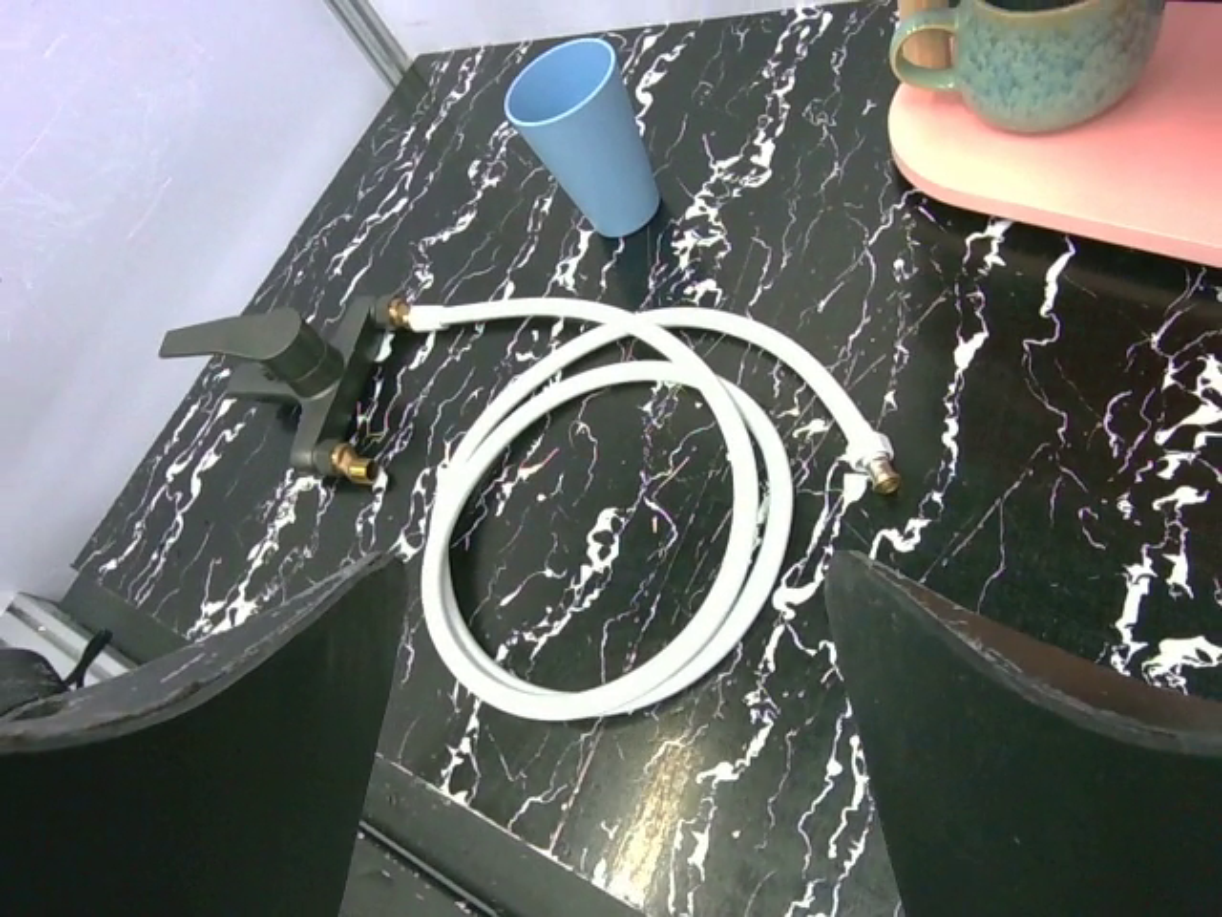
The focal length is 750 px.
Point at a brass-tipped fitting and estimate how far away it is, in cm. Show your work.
Position in the image: (350, 467)
Edge pixels: (331, 453), (377, 476)
Apparent size = √((377 − 331)² + (476 − 453)²) = 51 px
True size ≈ 4.1 cm
Distance from the camera = focal length × true size ÷ apparent size = 750 × 4.1 ÷ 51 = 60.3 cm
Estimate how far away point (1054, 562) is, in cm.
37.5
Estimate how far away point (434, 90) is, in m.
0.862
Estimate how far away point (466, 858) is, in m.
0.428
